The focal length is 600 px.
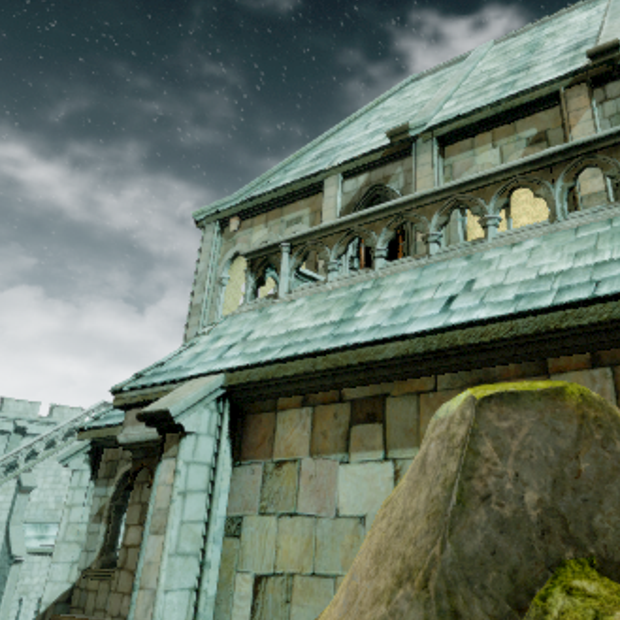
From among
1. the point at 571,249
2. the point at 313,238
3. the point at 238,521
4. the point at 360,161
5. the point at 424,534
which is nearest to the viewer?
the point at 424,534

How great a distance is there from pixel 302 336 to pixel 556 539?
18.2 feet

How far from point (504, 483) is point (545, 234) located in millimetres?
4483

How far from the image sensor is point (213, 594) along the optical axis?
8635 mm

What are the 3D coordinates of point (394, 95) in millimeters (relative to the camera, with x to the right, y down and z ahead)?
(2766, -7033, 18690)

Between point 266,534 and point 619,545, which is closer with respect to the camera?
point 619,545

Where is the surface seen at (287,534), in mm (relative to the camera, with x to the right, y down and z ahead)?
(-178, 2613, 8089)

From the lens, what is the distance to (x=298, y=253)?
35.4ft

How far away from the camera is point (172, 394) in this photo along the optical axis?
361 inches

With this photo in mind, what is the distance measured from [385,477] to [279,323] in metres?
3.29

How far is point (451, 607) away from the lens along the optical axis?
3.48 meters

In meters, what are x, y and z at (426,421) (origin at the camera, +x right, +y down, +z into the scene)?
(1.37, 1.21, 7.06)

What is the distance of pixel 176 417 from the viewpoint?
861cm

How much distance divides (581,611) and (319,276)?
1009 centimetres

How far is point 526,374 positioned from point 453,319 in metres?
0.98

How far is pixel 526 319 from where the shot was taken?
6.09 meters

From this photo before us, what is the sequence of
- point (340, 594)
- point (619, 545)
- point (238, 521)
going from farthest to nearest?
point (238, 521)
point (340, 594)
point (619, 545)

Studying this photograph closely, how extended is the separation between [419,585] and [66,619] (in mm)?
12443

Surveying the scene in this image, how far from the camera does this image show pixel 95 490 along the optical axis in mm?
15178

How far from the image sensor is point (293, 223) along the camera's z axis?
1483 centimetres

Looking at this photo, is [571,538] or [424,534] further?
[424,534]

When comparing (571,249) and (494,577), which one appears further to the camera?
(571,249)

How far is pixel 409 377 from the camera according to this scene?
23.7 feet
